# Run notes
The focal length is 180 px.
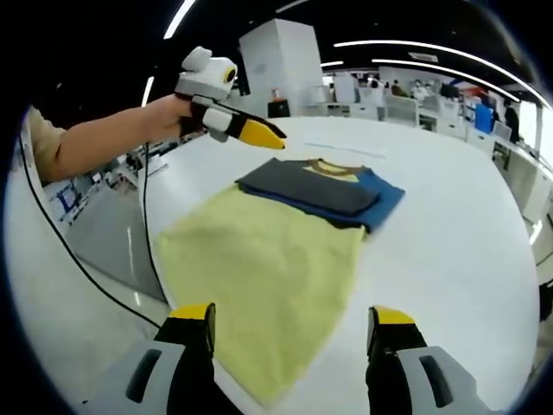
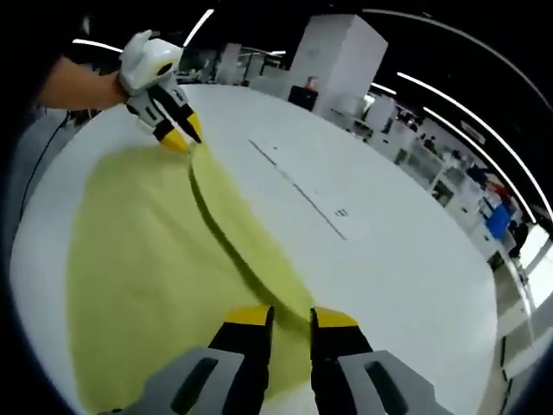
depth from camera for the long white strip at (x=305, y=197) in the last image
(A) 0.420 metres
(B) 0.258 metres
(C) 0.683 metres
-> B
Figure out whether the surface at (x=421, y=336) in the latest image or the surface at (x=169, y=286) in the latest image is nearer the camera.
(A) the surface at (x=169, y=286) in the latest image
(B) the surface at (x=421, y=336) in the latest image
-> A
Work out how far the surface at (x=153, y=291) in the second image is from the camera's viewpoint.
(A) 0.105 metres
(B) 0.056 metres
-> A
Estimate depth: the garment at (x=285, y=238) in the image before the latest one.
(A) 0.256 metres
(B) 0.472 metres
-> A
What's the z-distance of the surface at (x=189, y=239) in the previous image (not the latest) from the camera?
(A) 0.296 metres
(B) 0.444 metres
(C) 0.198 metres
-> A
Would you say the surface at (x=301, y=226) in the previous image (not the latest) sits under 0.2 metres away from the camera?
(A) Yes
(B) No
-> B
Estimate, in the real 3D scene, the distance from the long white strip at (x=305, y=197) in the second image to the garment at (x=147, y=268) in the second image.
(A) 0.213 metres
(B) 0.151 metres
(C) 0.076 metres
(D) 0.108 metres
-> A
